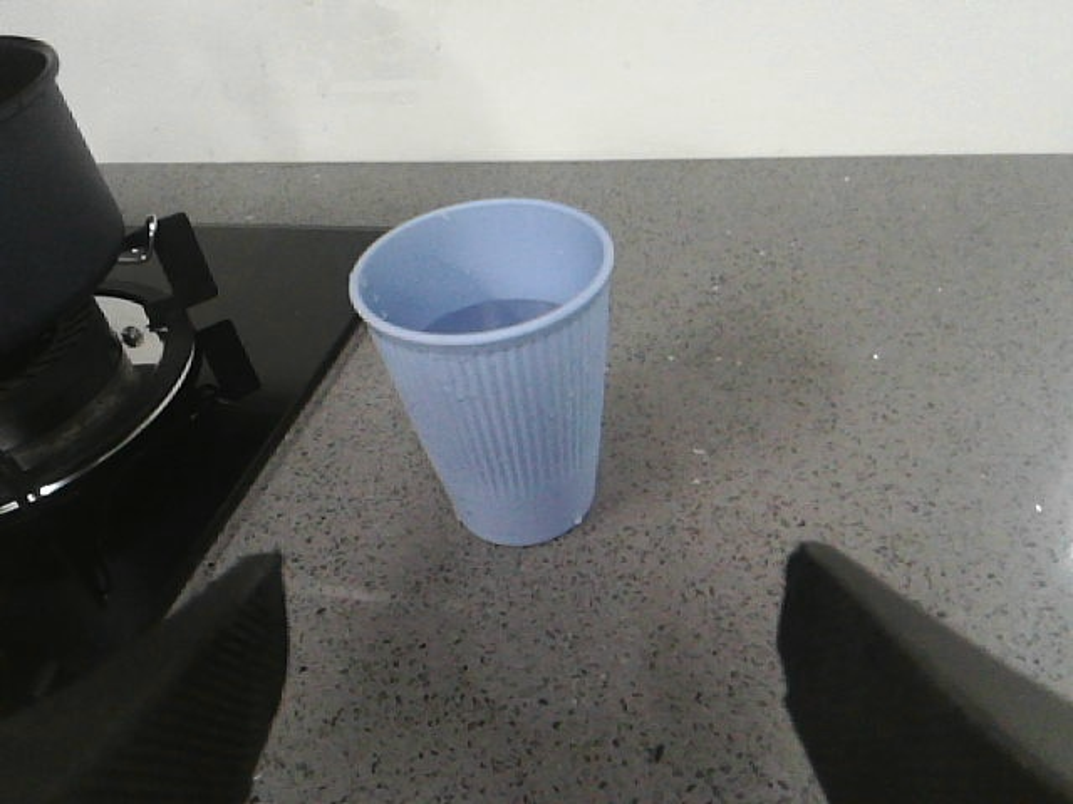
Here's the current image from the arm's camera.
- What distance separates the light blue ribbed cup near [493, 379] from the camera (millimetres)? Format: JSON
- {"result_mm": 234}
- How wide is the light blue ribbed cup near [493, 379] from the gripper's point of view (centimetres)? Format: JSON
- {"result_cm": 7.0}
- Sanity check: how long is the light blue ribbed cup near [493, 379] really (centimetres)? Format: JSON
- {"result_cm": 11.9}
